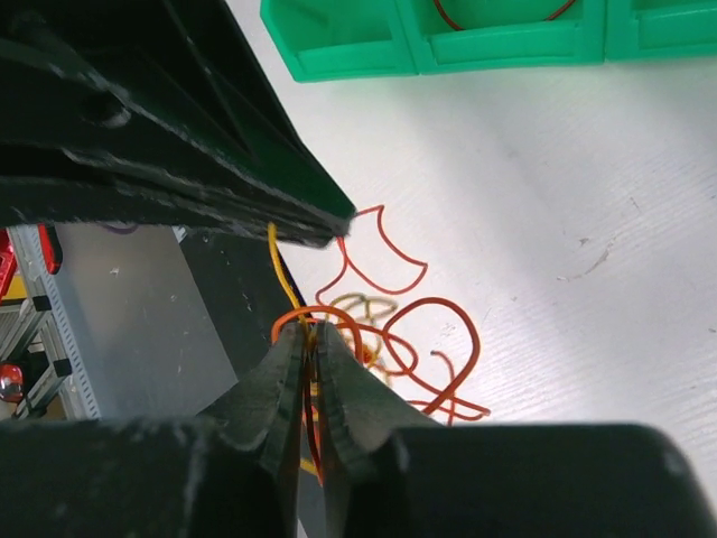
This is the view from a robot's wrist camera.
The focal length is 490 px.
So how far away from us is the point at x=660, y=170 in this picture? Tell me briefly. The distance from the camera to the point at x=660, y=170 is 31.0 centimetres.
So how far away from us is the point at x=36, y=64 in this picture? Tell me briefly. The distance from the camera to the point at x=36, y=64 is 8.0 centimetres.
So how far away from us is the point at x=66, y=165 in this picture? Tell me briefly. The distance from the camera to the point at x=66, y=165 is 10.3 centimetres.
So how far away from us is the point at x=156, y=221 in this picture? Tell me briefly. The distance from the camera to the point at x=156, y=221 is 12.5 centimetres.
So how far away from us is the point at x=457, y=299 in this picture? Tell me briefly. The distance from the camera to the point at x=457, y=299 is 38.5 centimetres.
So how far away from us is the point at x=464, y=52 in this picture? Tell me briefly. The distance from the camera to the point at x=464, y=52 is 33.0 centimetres.
